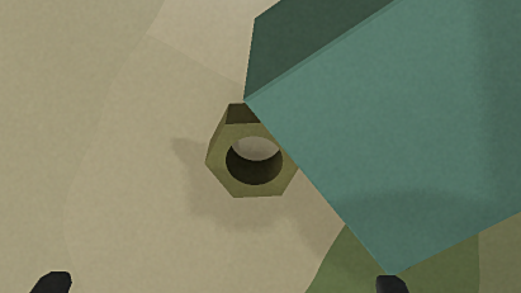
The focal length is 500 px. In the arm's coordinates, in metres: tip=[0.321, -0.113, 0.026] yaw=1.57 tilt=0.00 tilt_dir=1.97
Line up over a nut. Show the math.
Nut: at (242, 169)
Going straight down, the gripper lands at: (243, 124)
Gap right in the picture ≈ 0.000 m
Gap up in the picture ≈ -0.013 m
Picture right, in the arm's axes = (cos(yaw), sin(yaw)) = (cos(1.57), sin(1.57)) = (0.001, 1.000)
Picture up, in the arm's axes = (-sin(yaw), cos(yaw)) = (-1.000, 0.001)
Move = gap right × picture right + gap up × picture up = 0.000 × (0.001, 1.000) + (-0.013) × (-1.000, 0.001) = (0.013, 0.000) m
Goal = tip + move = (0.321, -0.113) + (0.013, 0.000) = (0.334, -0.113) m
Length of the move = √(0.013² + 0.000²) = 0.013 m
Lined up before moving (within 0.02 m)? 0.013 < 0.02, so yes
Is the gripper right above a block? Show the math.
Block: at (429, 85)
Going straight down, the gripper lands at: (243, 124)
Gap right in the picture ≈ 0.038 m
Gap up in the picture ≈ 0.038 m
Picture right, in the arm's axes = (cos(yaw), sin(yaw)) = (cos(1.57), sin(1.57)) = (0.001, 1.000)
Picture up, in the arm's axes = (-sin(yaw), cos(yaw)) = (-1.000, 0.001)
Move = gap right × picture right + gap up × picture up = 0.038 × (0.001, 1.000) + 0.038 × (-1.000, 0.001) = (-0.038, 0.038) m
Goal = tip + move = (0.321, -0.113) + (-0.038, 0.038) = (0.283, -0.075) m
Length of the move = √((-0.038)² + 0.038²) = 0.054 m
Lined up (within 0.02 m)? 0.054 ≥ 0.02, so no
